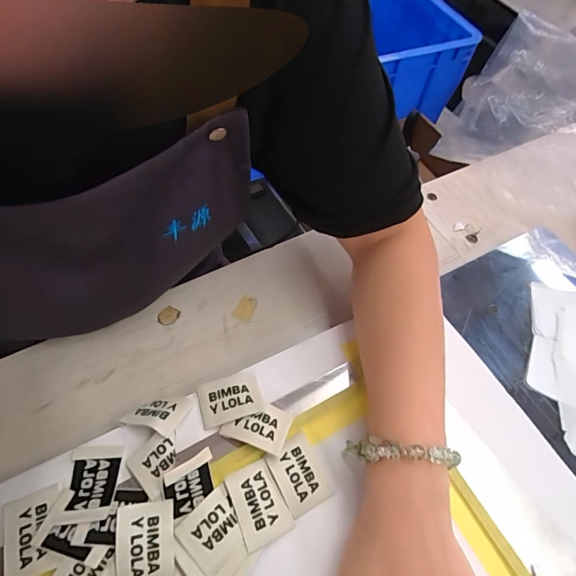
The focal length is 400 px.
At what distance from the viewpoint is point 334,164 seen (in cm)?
30.0

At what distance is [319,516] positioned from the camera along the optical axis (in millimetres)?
270

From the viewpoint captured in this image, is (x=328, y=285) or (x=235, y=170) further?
(x=328, y=285)

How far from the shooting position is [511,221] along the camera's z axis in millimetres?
441

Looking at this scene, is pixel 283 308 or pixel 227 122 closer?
pixel 227 122

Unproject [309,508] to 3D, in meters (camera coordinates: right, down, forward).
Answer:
(0.014, 0.150, 0.270)

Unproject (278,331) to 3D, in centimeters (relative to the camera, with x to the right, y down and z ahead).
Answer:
(-0.8, 4.0, 36.3)

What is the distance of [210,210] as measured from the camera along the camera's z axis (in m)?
0.30

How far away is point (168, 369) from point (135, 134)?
191 mm

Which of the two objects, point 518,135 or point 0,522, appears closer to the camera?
point 0,522

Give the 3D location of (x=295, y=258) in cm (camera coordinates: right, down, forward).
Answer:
(0.8, -3.1, 40.4)

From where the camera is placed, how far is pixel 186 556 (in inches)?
9.71

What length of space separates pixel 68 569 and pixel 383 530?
0.19 m

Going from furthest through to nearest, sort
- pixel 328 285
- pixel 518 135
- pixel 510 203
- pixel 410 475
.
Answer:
pixel 518 135, pixel 510 203, pixel 328 285, pixel 410 475

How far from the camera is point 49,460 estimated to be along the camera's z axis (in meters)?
0.28

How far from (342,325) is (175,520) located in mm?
191

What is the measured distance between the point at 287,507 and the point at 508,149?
0.49m

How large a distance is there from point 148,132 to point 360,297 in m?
0.19

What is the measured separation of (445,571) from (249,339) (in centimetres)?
21.4

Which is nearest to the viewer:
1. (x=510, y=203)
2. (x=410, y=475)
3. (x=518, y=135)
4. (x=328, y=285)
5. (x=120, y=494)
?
(x=410, y=475)

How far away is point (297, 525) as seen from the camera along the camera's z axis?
0.879 feet

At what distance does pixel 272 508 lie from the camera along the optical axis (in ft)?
0.87

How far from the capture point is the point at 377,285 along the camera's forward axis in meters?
0.31
